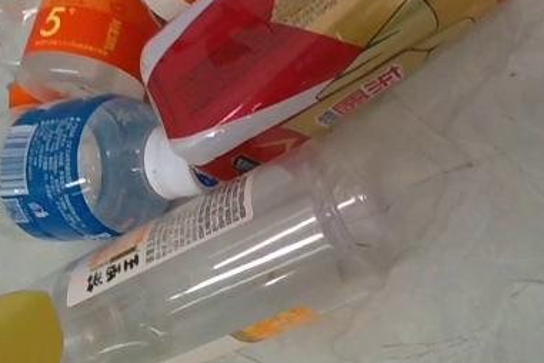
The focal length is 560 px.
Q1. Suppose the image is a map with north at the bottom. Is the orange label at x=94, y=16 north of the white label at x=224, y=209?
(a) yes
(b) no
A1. b

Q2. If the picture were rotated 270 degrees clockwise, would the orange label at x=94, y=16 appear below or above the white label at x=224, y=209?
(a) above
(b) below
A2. b

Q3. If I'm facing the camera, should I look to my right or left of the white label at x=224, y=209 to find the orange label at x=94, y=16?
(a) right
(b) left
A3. a

